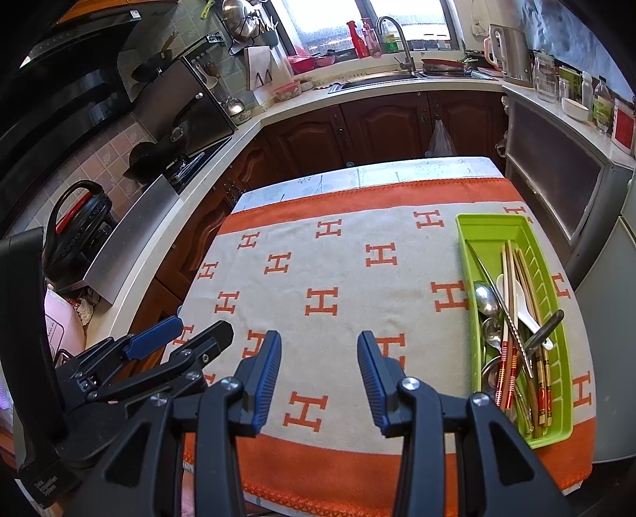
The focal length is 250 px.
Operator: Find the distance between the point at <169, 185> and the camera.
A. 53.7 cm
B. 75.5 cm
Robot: A
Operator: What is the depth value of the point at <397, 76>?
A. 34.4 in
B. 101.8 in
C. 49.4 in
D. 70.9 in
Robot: A
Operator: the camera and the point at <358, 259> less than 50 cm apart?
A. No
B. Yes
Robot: B
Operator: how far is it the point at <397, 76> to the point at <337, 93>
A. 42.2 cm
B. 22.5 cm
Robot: A
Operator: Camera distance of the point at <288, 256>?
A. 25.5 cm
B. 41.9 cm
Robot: B
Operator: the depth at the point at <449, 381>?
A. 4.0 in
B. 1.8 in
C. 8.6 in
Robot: C
